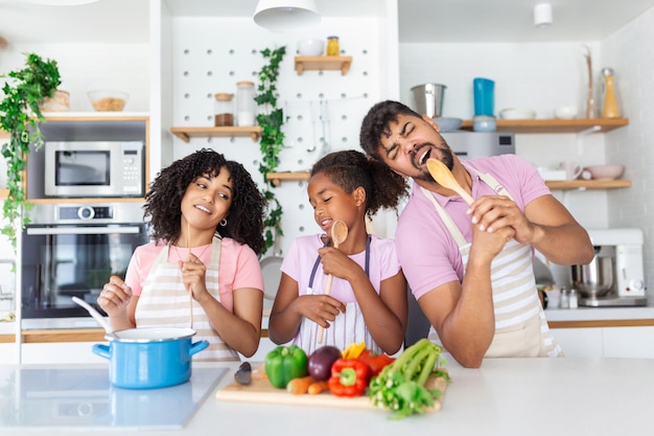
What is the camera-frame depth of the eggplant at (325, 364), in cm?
105.4
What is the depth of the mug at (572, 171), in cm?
341.8
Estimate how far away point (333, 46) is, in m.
3.189
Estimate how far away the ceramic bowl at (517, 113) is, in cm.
336.7
